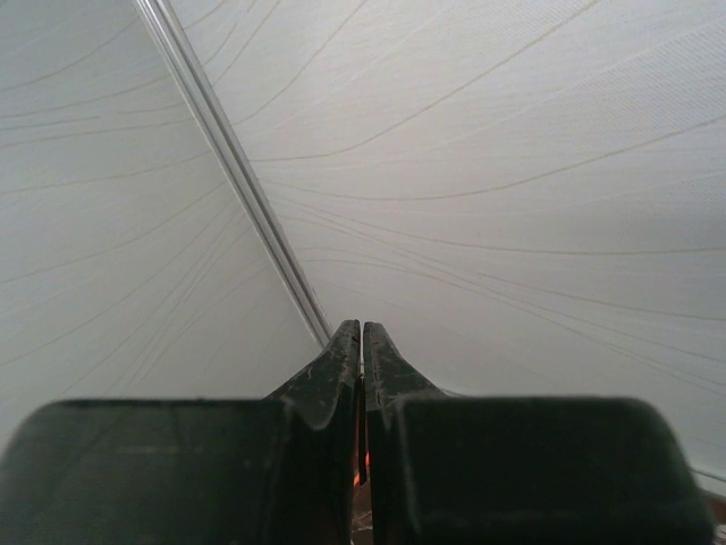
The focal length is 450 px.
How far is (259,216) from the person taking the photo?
0.751m

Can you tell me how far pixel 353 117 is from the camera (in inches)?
20.21

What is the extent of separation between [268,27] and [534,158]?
1.084 feet

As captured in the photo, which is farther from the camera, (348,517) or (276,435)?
(348,517)

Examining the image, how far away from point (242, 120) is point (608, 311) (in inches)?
21.31

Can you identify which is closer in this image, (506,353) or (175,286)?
(506,353)

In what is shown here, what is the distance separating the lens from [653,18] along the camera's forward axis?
0.981 feet

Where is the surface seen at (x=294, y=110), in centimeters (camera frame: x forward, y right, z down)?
(56.5, -9.1, -21.0)

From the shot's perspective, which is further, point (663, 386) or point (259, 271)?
point (259, 271)

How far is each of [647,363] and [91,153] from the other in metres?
0.717

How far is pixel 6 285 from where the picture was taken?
51.8 cm

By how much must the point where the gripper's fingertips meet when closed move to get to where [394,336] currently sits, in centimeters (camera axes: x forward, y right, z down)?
(63.4, 5.5, 8.8)

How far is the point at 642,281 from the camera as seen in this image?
1.411ft

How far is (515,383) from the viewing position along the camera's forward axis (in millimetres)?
662

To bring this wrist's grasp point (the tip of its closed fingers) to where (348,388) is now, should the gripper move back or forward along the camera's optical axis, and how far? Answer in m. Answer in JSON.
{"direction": "back", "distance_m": 0.062}

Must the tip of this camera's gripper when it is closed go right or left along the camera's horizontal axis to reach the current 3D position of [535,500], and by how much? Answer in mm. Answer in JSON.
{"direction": "right", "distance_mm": 17}

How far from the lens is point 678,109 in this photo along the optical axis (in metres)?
0.323

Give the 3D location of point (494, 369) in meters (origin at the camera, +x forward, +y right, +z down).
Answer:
(0.670, 0.193, 0.141)

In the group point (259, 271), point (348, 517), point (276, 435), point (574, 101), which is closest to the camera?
point (276, 435)

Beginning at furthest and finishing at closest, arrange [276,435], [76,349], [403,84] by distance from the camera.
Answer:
1. [76,349]
2. [403,84]
3. [276,435]

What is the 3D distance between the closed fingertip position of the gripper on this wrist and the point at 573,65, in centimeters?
31.7

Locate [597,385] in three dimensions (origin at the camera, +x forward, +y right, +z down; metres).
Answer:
(0.562, 0.294, 0.139)

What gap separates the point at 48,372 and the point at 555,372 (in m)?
0.659

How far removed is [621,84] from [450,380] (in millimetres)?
544

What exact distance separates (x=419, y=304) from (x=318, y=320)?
0.279 meters

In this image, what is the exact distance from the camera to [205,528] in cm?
2.8

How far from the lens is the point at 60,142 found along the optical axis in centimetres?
53.9
